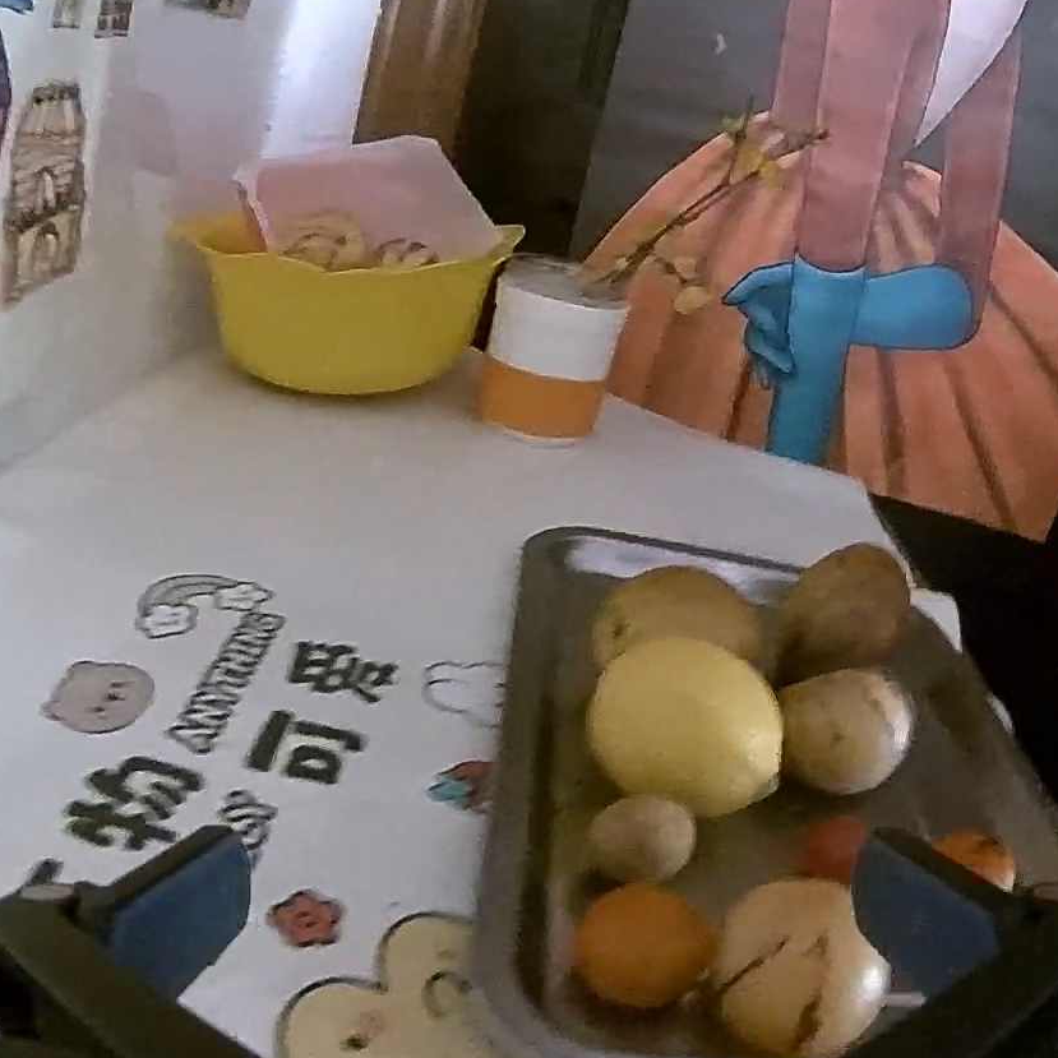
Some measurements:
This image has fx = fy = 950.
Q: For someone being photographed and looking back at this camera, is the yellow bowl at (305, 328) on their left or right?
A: Right
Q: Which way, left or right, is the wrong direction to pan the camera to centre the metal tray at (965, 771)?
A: Left
